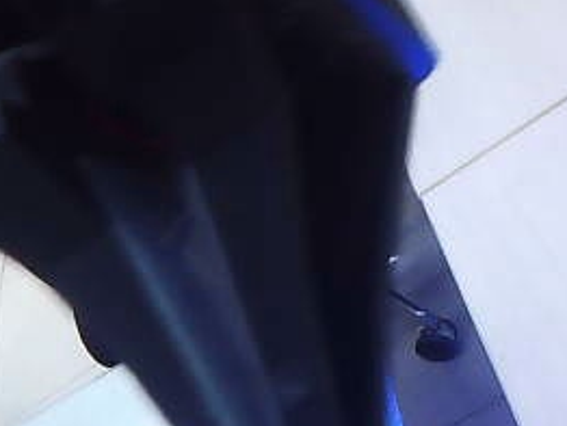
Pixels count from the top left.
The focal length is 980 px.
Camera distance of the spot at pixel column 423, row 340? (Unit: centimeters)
151.3 centimeters
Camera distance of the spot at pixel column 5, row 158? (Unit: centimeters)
13.9 centimeters
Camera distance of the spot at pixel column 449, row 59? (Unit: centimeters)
65.4 centimeters
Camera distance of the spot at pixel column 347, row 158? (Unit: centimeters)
15.2 centimeters
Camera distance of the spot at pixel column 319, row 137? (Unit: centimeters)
15.6 centimeters
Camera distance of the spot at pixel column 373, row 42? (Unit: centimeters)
15.5 centimeters
